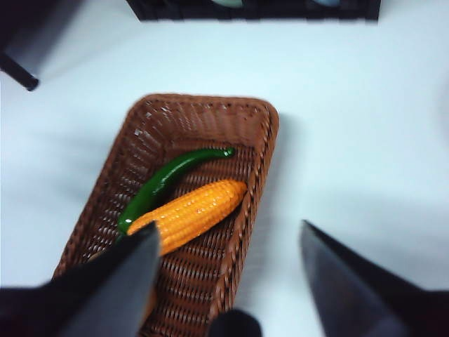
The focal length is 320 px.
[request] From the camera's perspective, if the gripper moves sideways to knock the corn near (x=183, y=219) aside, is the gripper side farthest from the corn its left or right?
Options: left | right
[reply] right
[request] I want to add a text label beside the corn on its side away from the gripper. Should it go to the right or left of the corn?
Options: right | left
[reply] left
